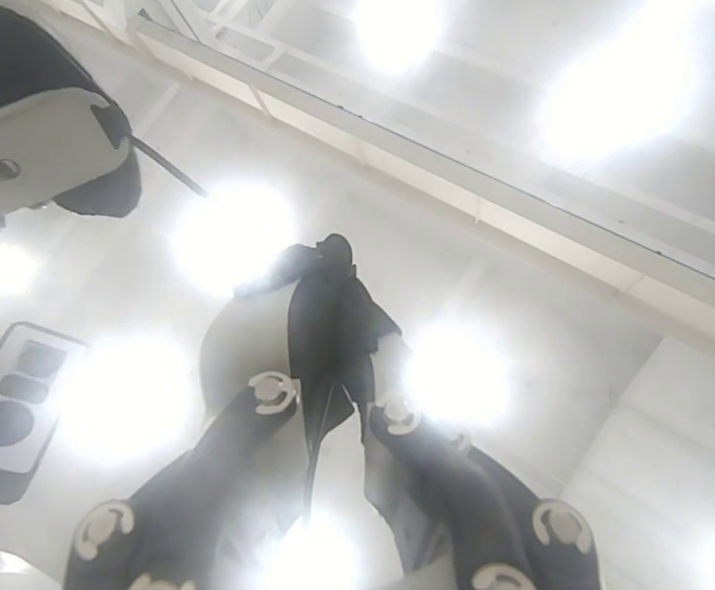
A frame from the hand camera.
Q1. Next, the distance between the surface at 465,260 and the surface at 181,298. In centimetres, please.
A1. 249 cm

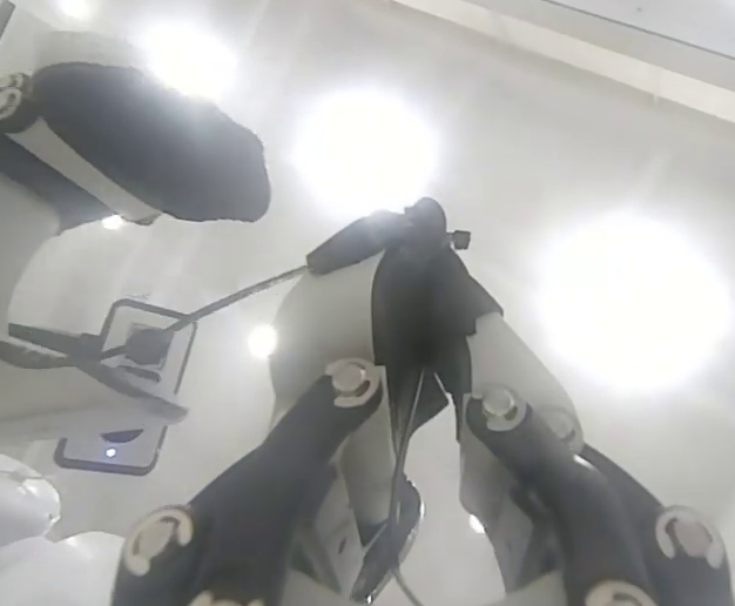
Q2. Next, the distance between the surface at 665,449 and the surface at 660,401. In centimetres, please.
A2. 20 cm

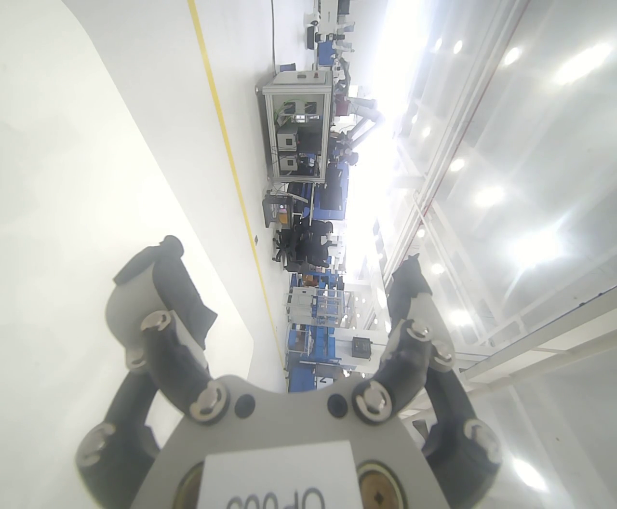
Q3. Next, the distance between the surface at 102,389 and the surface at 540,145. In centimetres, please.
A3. 538 cm

